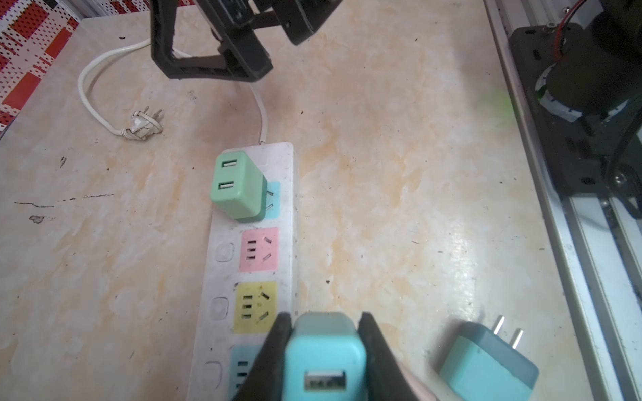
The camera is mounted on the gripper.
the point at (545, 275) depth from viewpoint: 18.4 centimetres.
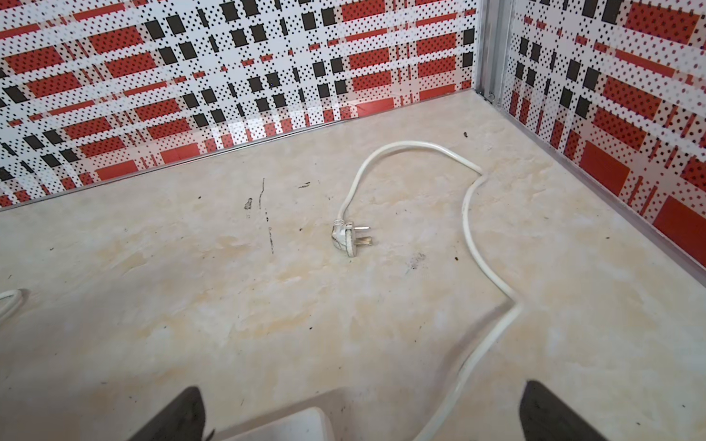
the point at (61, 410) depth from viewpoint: 26.3 centimetres.
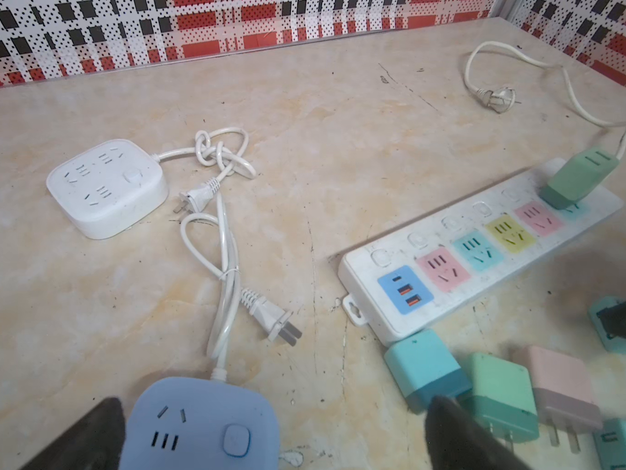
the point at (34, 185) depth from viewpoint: 31.3 centimetres.
